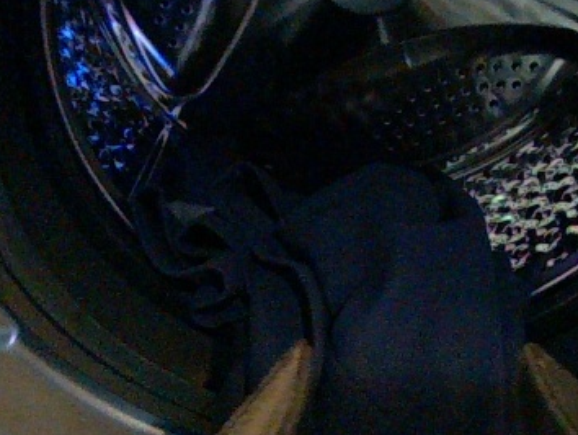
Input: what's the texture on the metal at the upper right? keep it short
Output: rows of small round holes
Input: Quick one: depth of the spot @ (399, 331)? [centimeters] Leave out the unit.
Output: 30.0
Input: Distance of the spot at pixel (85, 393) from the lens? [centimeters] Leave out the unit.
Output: 31.6
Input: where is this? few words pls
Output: inside a washing machine drum
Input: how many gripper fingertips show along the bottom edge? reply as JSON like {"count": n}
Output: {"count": 2}
